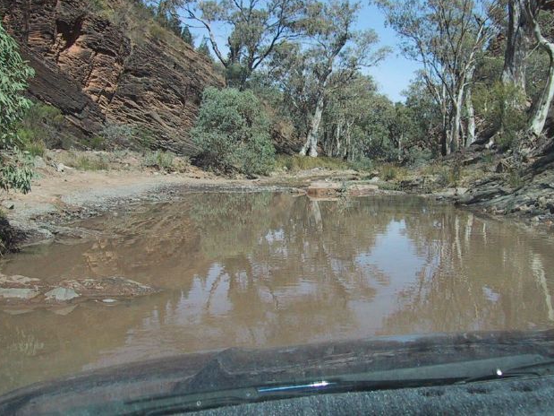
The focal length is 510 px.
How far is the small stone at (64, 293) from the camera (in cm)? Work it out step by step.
Edge pixels: (44, 295), (79, 295)
Real size ≈ 32.9 cm
Apparent size = 79 - 44 = 35 px
Depth = focal length · real size / apparent size = 510 · 32.9 / 35 = 479.4 cm
